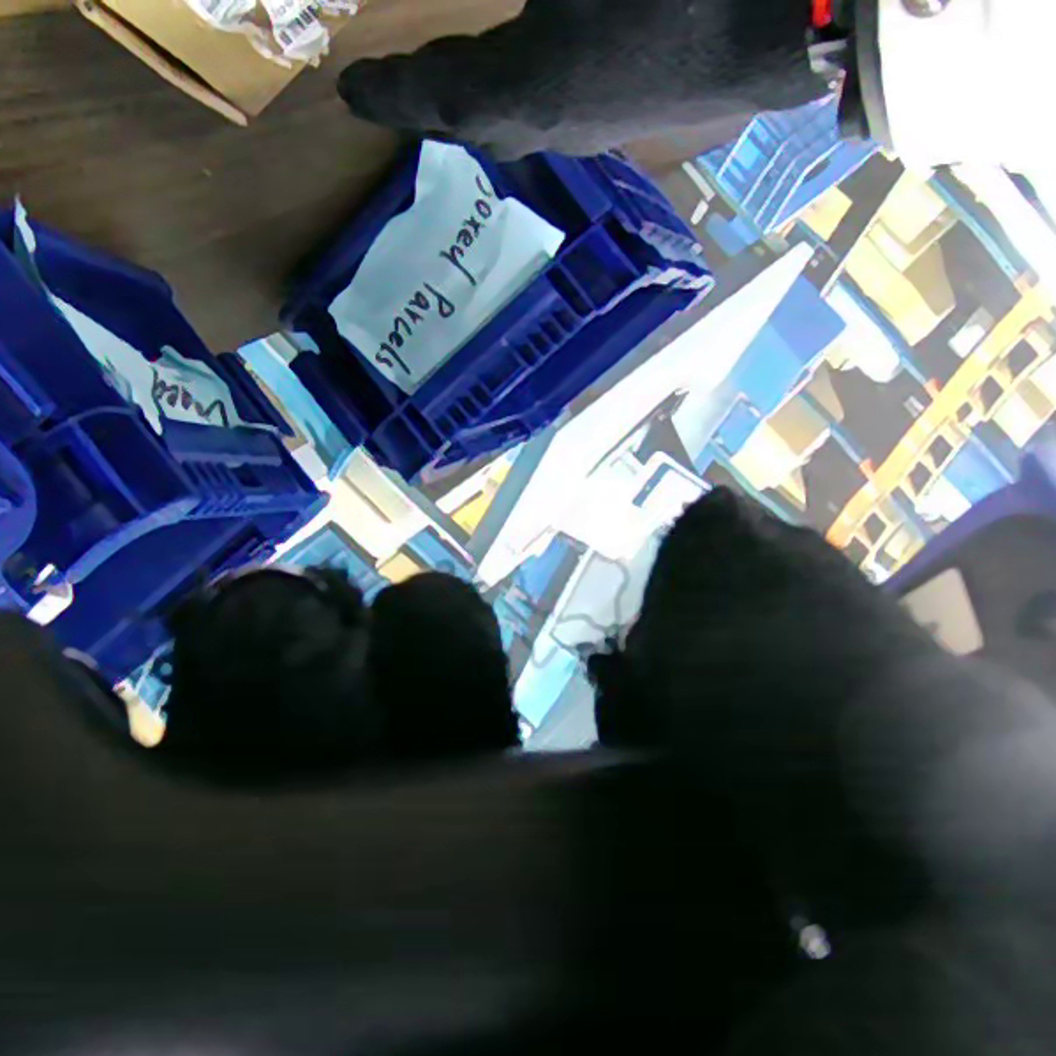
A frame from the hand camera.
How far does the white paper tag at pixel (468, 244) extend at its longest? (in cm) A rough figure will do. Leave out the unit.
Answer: 12
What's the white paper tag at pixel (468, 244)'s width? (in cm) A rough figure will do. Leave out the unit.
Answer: 8
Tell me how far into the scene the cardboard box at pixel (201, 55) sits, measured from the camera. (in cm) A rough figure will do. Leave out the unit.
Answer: 29
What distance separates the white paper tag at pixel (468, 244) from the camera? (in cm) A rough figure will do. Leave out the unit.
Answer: 54
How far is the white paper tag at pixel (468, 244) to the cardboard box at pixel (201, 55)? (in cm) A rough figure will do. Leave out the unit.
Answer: 27
